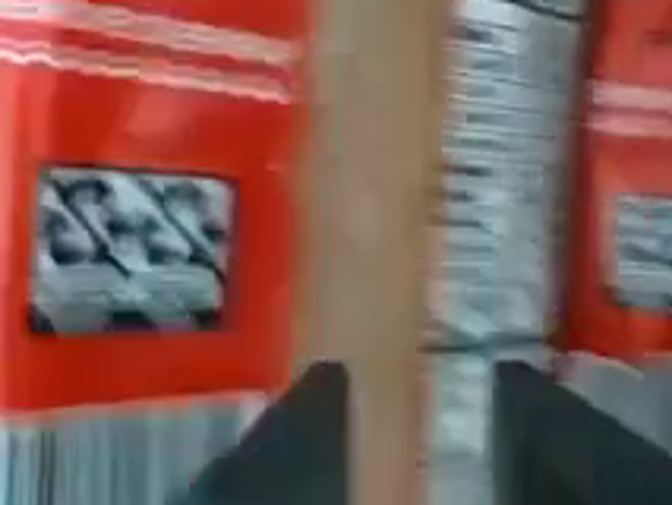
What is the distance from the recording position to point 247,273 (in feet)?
0.382

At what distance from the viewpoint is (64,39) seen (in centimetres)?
10.5

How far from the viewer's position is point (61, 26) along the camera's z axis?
0.344 feet

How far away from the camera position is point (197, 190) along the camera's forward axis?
112mm

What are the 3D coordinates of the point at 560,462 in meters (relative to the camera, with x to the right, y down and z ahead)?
(0.018, 0.017, 0.083)

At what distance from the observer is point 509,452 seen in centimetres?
9.6

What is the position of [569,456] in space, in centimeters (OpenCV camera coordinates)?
(1.9, 1.6, 8.2)

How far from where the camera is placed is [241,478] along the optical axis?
77mm

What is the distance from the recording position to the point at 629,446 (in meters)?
0.084

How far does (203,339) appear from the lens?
0.374 ft

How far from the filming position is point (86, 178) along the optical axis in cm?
10.4
